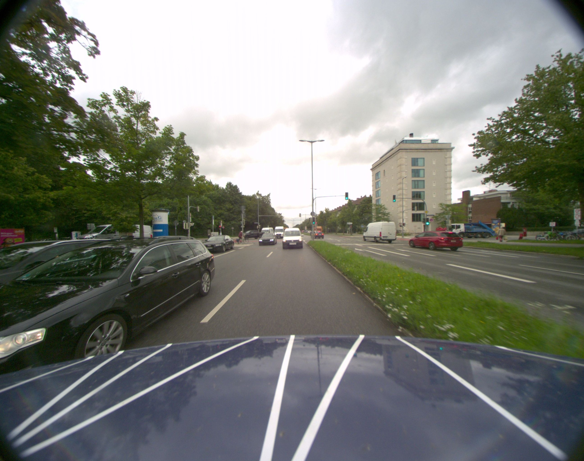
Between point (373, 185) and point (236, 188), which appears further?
point (373, 185)

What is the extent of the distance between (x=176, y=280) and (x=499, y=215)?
71.5 metres

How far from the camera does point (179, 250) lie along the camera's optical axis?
4.49m

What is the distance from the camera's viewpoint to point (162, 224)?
20.3 m

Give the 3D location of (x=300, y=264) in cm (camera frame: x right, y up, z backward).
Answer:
(38, -154, -1008)

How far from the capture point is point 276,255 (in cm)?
1380

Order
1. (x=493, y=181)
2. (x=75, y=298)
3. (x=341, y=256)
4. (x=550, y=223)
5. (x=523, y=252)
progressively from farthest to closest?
(x=550, y=223)
(x=493, y=181)
(x=523, y=252)
(x=341, y=256)
(x=75, y=298)

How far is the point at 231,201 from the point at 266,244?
41053 millimetres

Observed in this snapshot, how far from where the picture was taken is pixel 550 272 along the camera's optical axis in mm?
7652

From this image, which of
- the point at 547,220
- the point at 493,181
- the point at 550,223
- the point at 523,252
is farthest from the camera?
the point at 547,220

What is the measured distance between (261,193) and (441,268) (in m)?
60.6

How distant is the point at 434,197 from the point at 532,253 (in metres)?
44.8

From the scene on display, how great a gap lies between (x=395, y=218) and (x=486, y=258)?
4635 centimetres

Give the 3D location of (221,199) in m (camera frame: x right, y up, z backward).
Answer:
(-20.79, 9.83, -59.77)

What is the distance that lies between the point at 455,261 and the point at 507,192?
67.9m

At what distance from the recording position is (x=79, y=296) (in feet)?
8.67

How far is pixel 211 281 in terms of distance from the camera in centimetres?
555

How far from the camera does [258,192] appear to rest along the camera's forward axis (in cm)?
6504

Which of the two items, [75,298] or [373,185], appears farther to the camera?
[373,185]

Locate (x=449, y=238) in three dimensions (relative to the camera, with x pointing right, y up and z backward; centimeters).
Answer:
(1073, -40, -1406)

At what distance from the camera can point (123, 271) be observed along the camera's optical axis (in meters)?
3.98

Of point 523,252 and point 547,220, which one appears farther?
point 547,220

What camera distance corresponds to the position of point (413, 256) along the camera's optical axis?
12.5m
